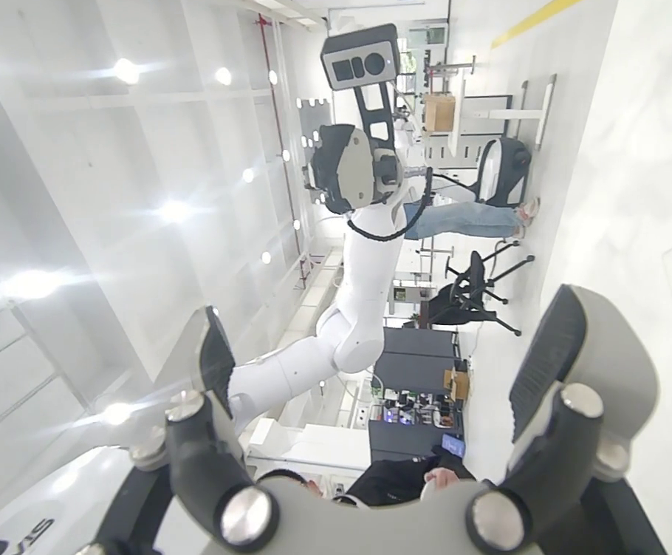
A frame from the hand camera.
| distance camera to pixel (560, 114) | 79.1 inches |
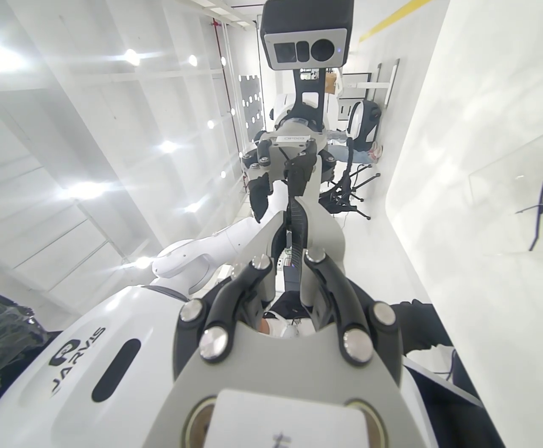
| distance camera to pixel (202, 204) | 203.7 inches |
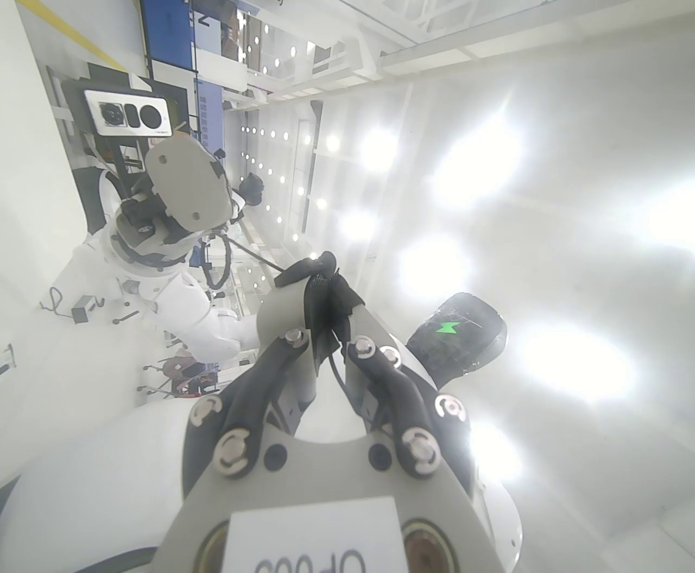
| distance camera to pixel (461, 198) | 131.1 inches |
